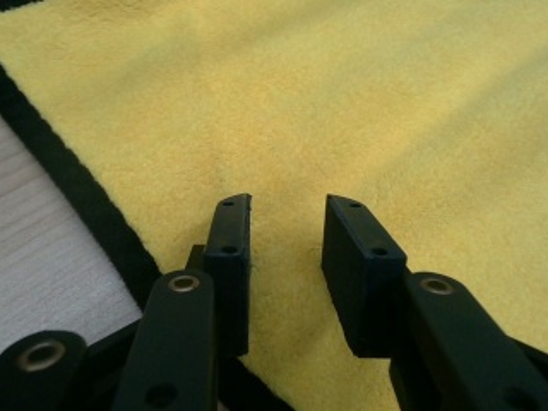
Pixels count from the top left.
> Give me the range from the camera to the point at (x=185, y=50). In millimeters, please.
Maybe 159 mm.
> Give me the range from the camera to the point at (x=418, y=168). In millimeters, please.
Maybe 138 mm.
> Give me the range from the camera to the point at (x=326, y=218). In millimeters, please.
Maybe 100 mm.
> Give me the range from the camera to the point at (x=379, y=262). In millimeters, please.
Maybe 73 mm.
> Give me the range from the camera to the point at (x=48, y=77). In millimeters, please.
Maybe 154 mm.
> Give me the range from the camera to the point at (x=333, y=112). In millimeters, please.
Maybe 153 mm.
